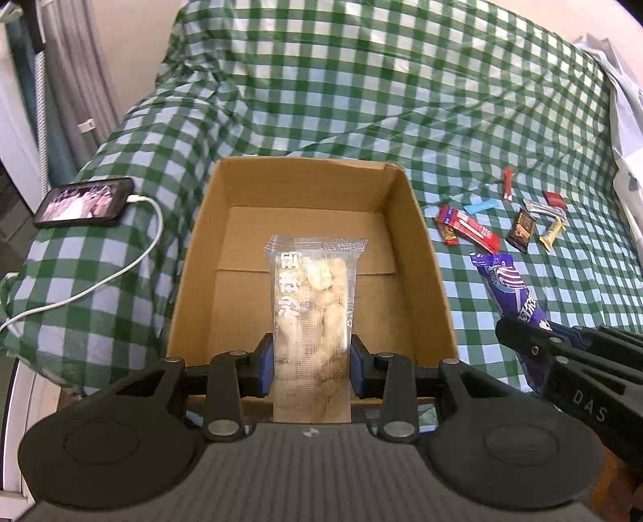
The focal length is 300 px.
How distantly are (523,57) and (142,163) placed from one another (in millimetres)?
842

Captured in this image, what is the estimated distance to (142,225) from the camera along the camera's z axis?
331 millimetres

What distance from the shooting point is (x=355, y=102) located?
1.886 feet

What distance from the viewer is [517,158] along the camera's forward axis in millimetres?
584

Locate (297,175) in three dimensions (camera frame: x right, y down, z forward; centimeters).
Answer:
(-2.3, -13.8, 43.2)

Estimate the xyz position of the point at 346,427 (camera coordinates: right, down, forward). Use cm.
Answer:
(0.7, 3.6, 6.0)

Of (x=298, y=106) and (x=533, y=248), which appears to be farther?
(x=298, y=106)

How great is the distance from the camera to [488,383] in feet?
0.248

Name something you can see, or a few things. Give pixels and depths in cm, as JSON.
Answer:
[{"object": "phone", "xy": [84, 203], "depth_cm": 28.8}, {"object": "purple packet", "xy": [508, 289], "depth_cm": 16.2}, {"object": "open cardboard box", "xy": [418, 241], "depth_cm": 36.0}]

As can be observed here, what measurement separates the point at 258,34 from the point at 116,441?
69.0 centimetres

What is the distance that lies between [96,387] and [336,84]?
670mm

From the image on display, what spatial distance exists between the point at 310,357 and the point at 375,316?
0.874 ft

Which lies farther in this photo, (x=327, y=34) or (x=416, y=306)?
(x=327, y=34)

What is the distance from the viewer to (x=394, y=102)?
1.859 ft

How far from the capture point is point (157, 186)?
36.8 centimetres

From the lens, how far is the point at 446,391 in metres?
0.078

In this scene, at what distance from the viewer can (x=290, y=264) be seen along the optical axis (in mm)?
140

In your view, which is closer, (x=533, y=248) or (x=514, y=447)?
(x=514, y=447)
